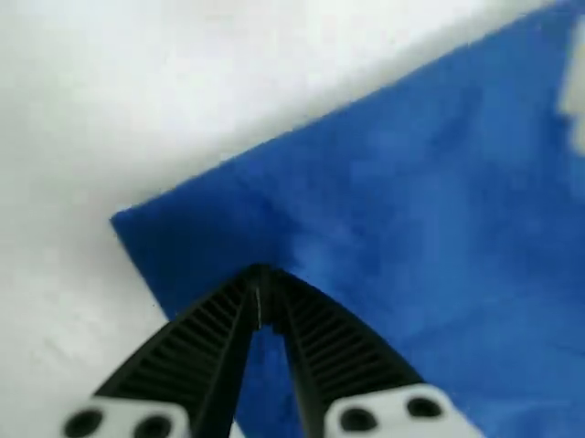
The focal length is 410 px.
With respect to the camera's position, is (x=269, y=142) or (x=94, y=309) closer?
(x=269, y=142)

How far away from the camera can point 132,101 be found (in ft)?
0.38

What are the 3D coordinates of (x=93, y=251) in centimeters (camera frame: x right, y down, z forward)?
(-6.6, 1.1, 13.8)

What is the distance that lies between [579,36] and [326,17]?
0.226 feet

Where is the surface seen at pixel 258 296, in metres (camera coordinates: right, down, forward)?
(-0.010, 0.022, 0.118)

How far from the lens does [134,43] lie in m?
0.11

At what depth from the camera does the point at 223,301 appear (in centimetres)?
11.3

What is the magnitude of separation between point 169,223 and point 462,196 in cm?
9.5

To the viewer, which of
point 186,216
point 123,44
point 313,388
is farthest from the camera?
point 186,216

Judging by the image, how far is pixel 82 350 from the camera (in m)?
0.16

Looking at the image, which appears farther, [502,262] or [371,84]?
[502,262]

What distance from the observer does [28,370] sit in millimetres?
164

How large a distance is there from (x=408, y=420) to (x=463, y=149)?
84 millimetres

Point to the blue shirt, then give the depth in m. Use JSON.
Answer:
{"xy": [411, 228], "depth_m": 0.137}

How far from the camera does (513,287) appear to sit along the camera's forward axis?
5.84 inches

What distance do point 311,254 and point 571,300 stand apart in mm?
98

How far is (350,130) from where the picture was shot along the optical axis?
0.12 metres

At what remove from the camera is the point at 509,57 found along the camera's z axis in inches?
4.47
